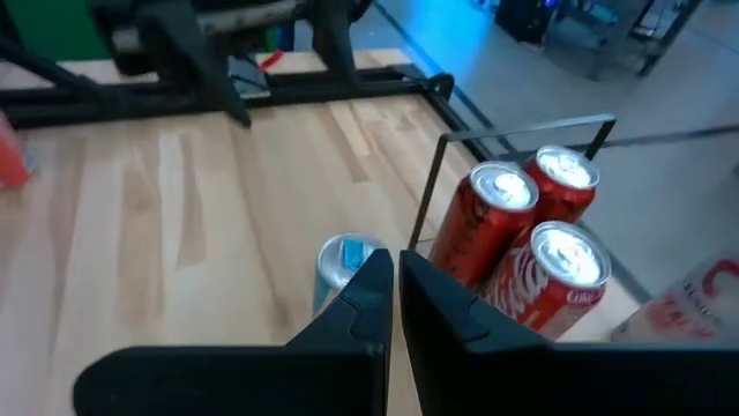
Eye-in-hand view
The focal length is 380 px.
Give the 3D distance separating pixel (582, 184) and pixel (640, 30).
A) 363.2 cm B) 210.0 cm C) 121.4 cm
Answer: A) 363.2 cm
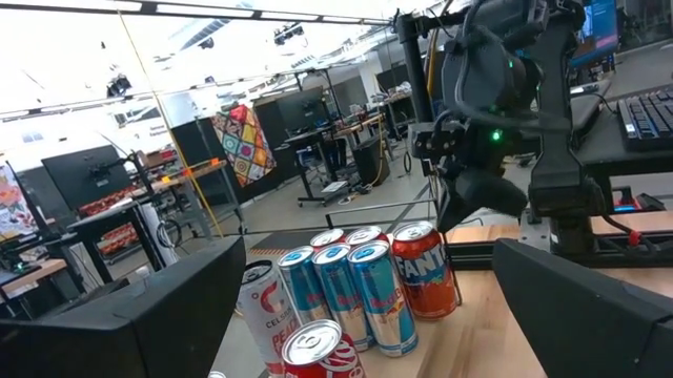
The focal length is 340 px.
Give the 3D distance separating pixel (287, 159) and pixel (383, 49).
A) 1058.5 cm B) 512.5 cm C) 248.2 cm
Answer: C) 248.2 cm
